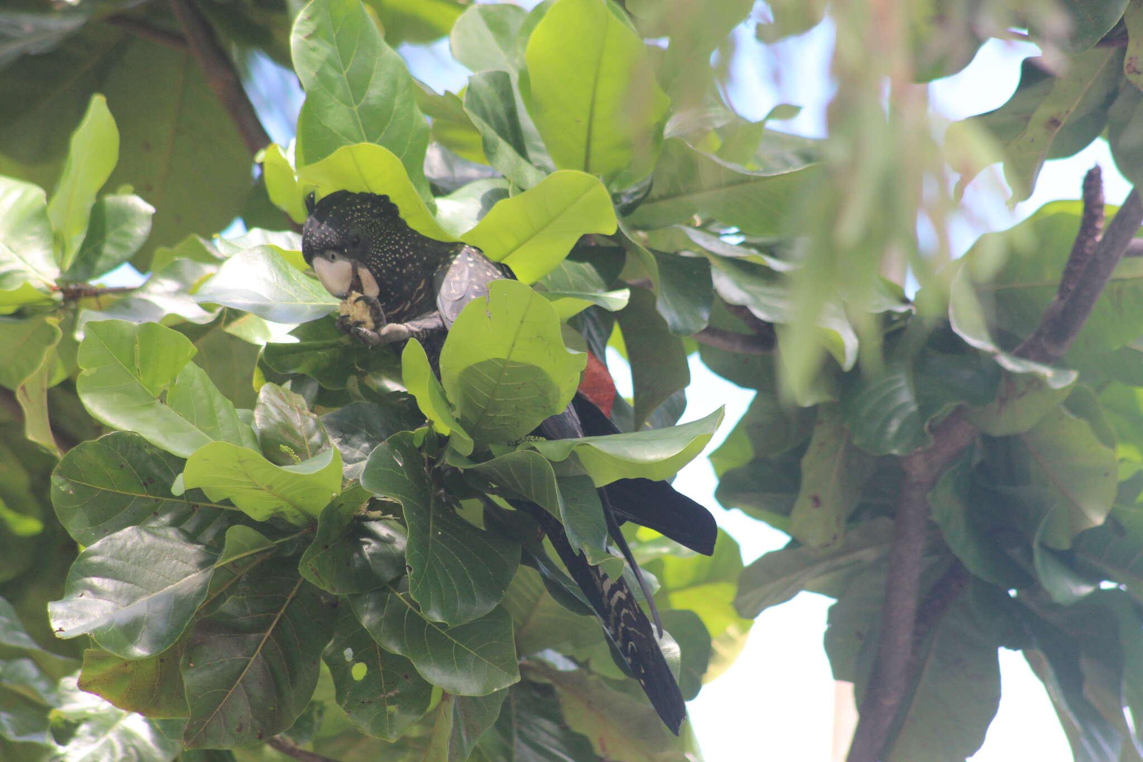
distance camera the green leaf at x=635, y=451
about 89.9 centimeters
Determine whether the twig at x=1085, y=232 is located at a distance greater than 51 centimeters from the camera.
yes
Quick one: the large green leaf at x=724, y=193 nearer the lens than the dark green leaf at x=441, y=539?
no
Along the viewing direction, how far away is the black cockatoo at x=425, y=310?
about 102.8 centimeters
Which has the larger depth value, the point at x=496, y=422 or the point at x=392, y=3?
the point at x=392, y=3
